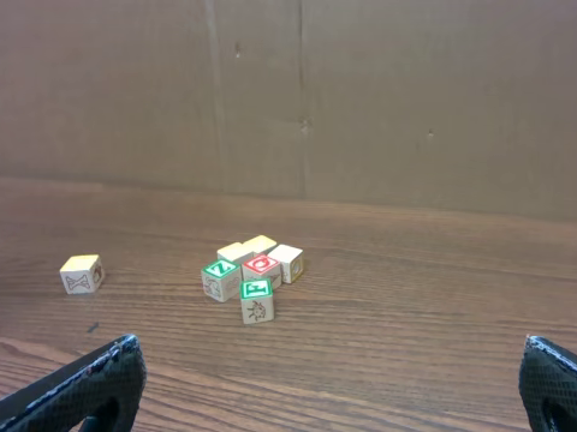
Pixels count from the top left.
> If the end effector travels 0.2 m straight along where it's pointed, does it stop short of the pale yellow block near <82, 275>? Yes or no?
Yes
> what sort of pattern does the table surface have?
brown wood grain
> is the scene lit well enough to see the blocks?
yes, the light is soft and even, and the blocks are easy to see.
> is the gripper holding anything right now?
no, there's nothing between its fingers.
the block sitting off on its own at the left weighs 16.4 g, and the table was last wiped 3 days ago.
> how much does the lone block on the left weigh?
16.4 g
